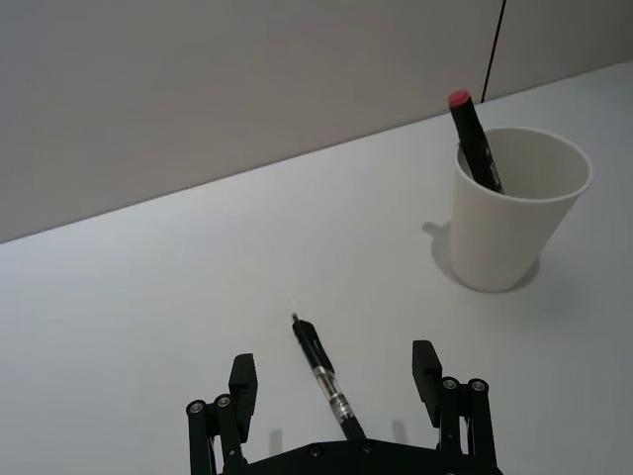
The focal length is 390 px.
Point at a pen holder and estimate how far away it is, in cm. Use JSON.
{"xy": [499, 232], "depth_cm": 26.5}
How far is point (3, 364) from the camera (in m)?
0.306
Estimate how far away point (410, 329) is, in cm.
30.7
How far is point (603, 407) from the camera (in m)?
0.256
